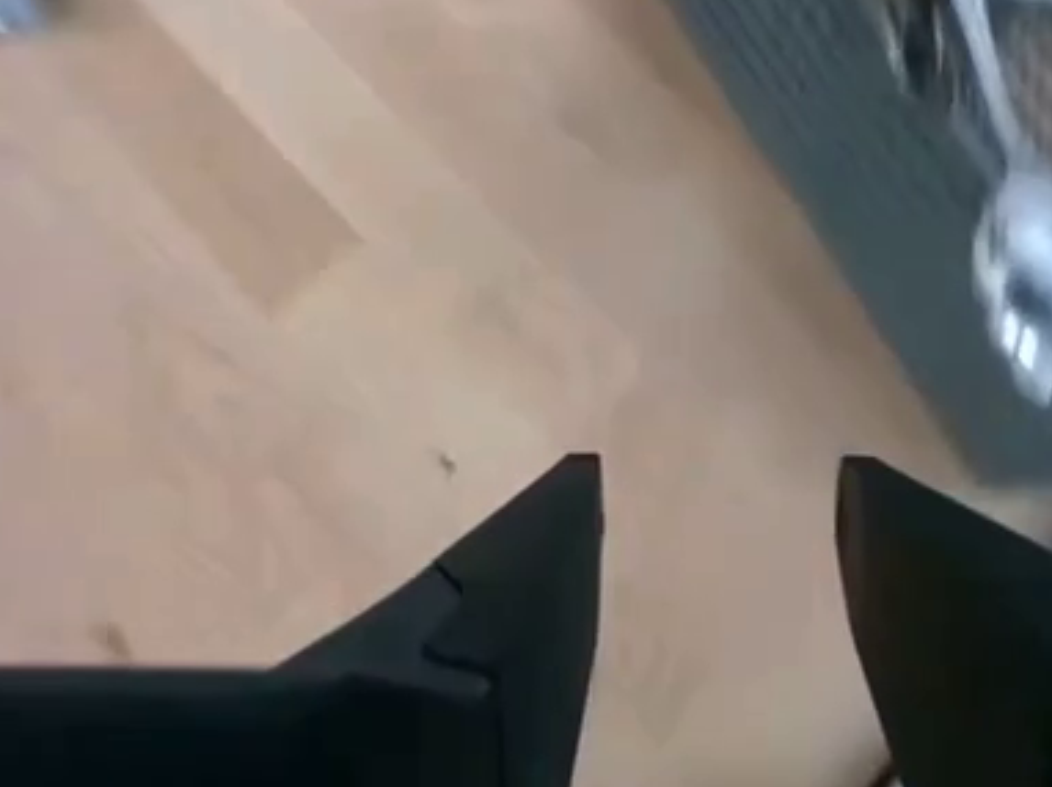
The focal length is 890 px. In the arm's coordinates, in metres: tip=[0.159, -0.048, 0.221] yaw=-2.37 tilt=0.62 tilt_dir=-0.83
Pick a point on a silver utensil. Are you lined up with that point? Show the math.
Silver utensil: at (15, 4)
Where the gripper would land if lowered vertically: (654, 536)
Error right in the picture ~ -0.271 m
Error up in the picture ~ 0.215 m
Picture right, in the arm's axes = (cos(yaw), sin(yaw)) = (cos(-2.37), sin(-2.37)) = (-0.717, -0.697)
Picture up, in the arm's axes = (-sin(yaw), cos(yaw)) = (0.697, -0.717)
Move = error right * picture right + error up * picture up = -0.271 * (-0.717, -0.697) + 0.215 * (0.697, -0.717) = (0.344, 0.035) m
Goal = tip + move = (0.159, -0.048) + (0.344, 0.035) = (0.503, -0.013) m
Distance to move = sqrt(0.344**2 + 0.035**2) = 0.346 m
Lined up (within 0.02 m)? 0.346 >= 0.02, so no
